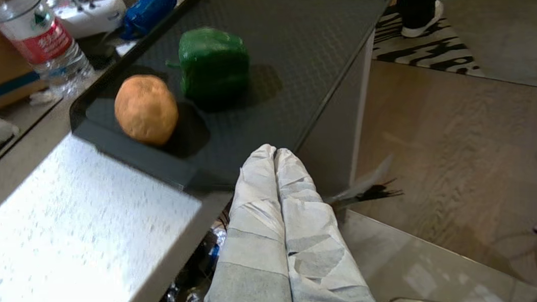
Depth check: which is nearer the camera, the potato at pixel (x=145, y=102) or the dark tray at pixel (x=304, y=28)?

The potato.

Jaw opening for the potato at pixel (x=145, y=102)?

6.6 cm.

